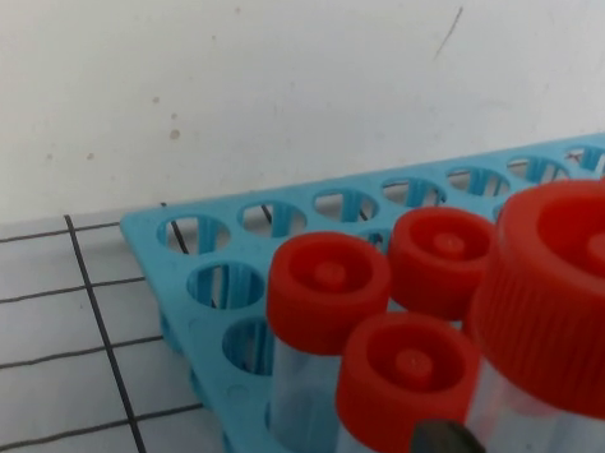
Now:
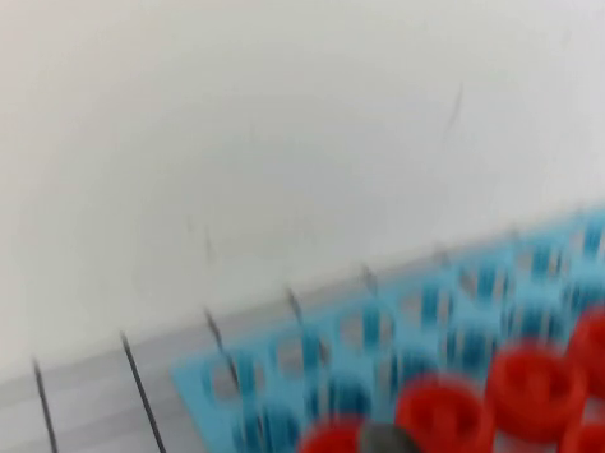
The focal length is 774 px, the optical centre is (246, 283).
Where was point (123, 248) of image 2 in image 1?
[76, 93]
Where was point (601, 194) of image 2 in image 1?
[592, 125]
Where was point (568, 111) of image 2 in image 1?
[575, 22]
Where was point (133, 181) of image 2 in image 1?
[97, 10]
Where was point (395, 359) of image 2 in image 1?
[377, 233]
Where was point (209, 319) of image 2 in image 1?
[164, 200]
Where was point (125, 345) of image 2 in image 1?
[65, 219]
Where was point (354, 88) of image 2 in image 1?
out of view
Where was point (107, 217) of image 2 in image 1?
[63, 51]
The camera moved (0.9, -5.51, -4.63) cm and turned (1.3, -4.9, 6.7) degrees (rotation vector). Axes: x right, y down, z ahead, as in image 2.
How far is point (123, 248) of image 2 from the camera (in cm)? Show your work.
Match in image 1: (76, 93)
Lens distortion: small
With the camera's turn undone = (76, 93) rotated by (-1.3, 4.9, -6.7) degrees = (125, 131)
Disparity in y = 131 - 248 = -117 px
Pixels from centre = 131 - 283 = -152 px
Depth = (focal length · move down - pixels from centre · move ahead) / disparity = (774 · (-5.51) - (-152) · (-4.63)) / (-117) = (-4264.74 - 703.76) / (-117) = -4968.5 / (-117) = 42.5 cm
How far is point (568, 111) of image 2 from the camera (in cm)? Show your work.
Match in image 1: (575, 22)
Lens distortion: small
With the camera's turn undone = (575, 22) rotated by (-1.3, 4.9, -6.7) degrees = (620, -10)
Disparity in y = -10 - 111 = -121 px
Pixels from centre = -10 - 283 = -293 px
Depth = (focal length · move down - pixels from centre · move ahead) / disparity = (774 · (-5.51) - (-293) · (-4.63)) / (-121) = (-4264.74 - 1356.59) / (-121) = -5621.33 / (-121) = 46.5 cm
